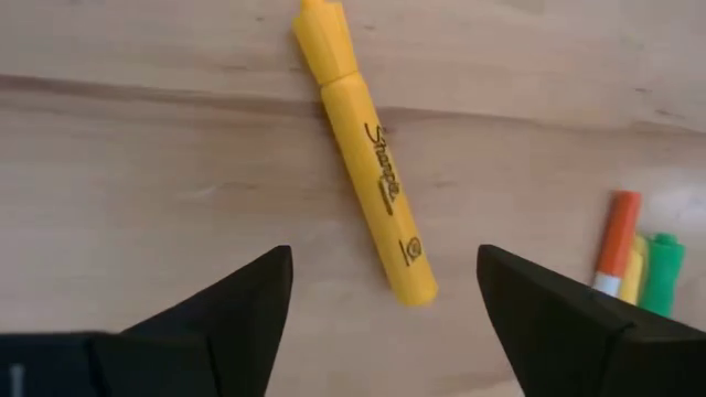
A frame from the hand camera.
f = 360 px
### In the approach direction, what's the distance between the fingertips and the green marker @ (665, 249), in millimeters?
80

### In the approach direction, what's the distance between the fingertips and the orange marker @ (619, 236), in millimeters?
78

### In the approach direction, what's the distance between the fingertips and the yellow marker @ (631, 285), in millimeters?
75

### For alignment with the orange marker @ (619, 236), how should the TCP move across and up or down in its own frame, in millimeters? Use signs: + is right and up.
(133, -28)

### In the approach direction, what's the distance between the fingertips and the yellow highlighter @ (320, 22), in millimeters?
36

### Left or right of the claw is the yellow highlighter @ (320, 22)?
left

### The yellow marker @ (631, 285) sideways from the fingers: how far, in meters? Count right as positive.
0.14

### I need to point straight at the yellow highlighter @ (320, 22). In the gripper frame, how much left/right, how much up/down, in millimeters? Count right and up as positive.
(-22, 71)

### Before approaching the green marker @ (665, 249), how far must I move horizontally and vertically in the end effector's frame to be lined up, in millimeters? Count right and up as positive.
(162, -37)

